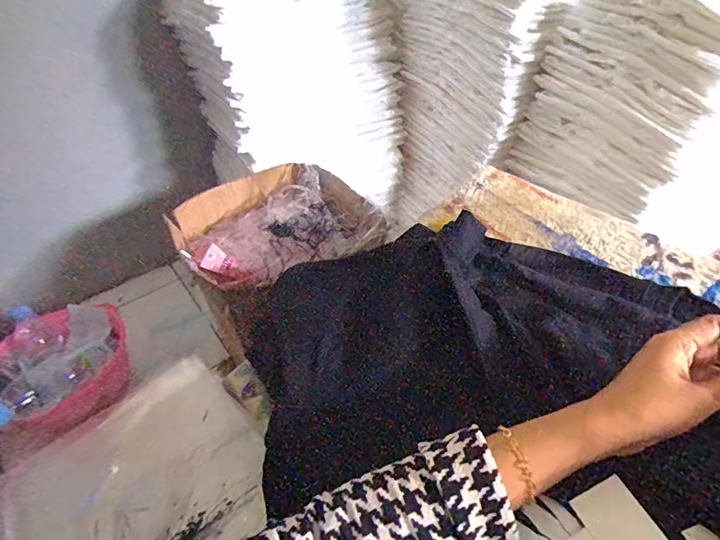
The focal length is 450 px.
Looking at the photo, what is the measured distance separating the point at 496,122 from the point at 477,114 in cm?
4.9

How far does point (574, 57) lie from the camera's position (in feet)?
2.33

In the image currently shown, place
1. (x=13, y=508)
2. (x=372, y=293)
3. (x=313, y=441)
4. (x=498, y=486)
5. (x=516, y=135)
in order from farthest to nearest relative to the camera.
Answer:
(x=516, y=135) > (x=13, y=508) > (x=372, y=293) > (x=313, y=441) > (x=498, y=486)

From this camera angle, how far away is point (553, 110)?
764 mm

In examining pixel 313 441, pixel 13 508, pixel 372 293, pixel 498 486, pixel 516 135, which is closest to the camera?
pixel 498 486

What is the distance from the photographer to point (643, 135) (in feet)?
2.21

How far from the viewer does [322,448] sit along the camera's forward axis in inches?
16.43

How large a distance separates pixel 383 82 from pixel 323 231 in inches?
15.64

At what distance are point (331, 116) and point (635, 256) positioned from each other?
2.026 ft

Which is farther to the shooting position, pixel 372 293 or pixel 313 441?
pixel 372 293

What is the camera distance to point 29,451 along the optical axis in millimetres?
666

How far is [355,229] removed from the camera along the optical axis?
682mm

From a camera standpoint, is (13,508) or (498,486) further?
(13,508)

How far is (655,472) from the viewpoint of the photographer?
31.6cm

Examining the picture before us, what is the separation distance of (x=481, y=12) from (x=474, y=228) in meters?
0.44

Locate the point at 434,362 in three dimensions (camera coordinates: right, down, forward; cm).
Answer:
(7.4, 9.0, 44.2)

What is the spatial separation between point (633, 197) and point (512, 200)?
0.858ft

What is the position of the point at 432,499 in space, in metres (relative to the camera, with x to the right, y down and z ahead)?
(0.048, 0.152, 0.298)

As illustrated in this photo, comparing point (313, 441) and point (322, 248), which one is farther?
point (322, 248)

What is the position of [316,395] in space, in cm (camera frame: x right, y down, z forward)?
(-4.2, 12.2, 44.0)

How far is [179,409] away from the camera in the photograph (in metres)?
0.73

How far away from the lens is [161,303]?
1.01m

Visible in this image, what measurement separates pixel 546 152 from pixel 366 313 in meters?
0.54
